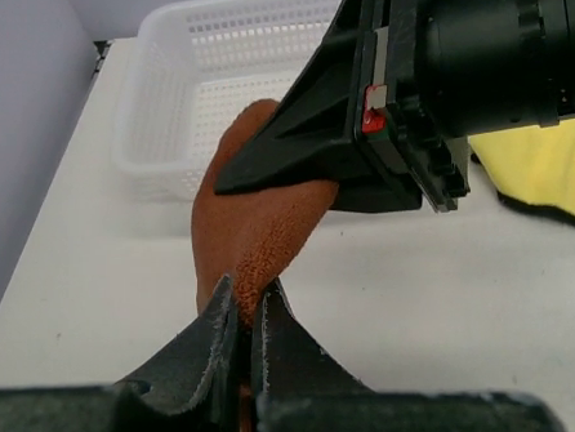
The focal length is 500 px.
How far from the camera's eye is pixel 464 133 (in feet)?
0.644

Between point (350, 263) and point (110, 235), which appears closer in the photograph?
point (350, 263)

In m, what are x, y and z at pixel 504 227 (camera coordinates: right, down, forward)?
(0.212, 0.011, 0.491)

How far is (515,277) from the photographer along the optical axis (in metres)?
0.461

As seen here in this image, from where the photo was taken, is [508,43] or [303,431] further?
[508,43]

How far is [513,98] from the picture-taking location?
0.572 feet

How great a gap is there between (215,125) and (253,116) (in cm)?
38.8

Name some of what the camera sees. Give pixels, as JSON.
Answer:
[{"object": "rust-brown towel", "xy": [263, 235]}]

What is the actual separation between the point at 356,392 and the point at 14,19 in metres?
0.690

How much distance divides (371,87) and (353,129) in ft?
0.053

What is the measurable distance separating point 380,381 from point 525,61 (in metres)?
0.327

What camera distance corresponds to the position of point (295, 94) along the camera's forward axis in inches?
8.89

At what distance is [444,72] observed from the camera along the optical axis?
0.178m

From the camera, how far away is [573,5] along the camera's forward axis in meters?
0.155

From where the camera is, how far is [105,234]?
0.559 meters

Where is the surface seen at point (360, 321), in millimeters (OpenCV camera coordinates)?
(66, 96, 461)

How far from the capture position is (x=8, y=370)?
1.596 feet

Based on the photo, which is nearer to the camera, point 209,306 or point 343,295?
point 209,306
